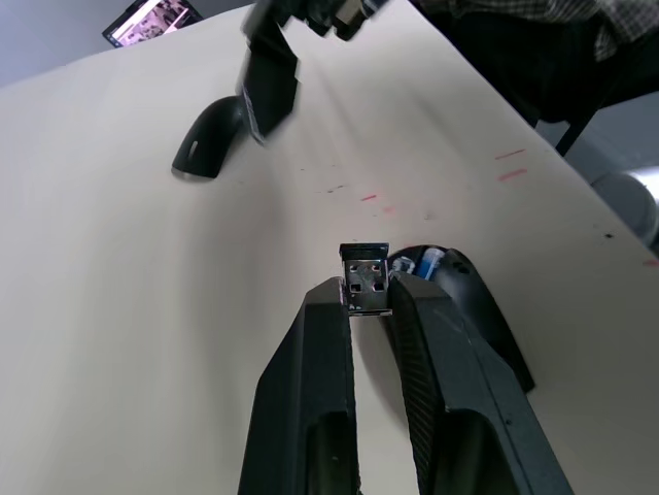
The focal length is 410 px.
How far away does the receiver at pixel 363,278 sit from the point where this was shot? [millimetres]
103 mm
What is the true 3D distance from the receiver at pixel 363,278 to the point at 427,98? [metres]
0.298 m
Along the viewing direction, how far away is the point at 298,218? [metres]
0.304 m
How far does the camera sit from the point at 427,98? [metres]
0.356 m
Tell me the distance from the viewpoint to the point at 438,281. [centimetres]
21.3 cm
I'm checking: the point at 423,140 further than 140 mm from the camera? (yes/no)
Yes
